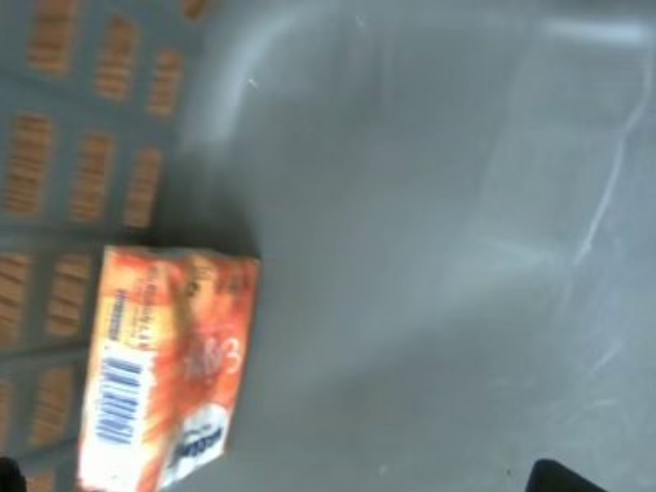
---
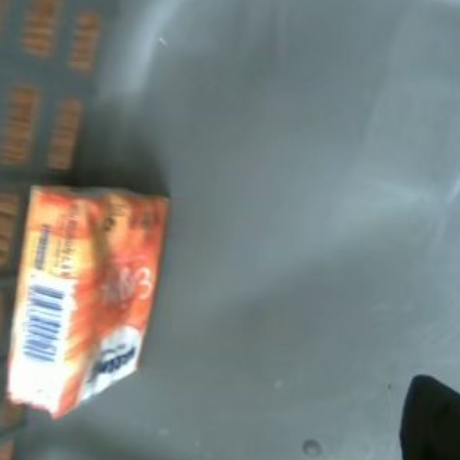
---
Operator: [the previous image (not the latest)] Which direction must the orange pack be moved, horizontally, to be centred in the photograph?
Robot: Right.
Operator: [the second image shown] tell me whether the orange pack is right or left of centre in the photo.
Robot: Left.
